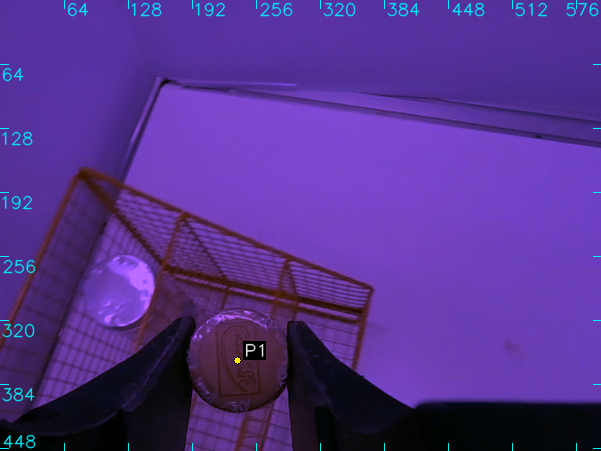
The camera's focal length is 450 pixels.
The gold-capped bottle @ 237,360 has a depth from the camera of 0.115 meters.
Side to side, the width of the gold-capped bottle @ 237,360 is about 0.026 meters.
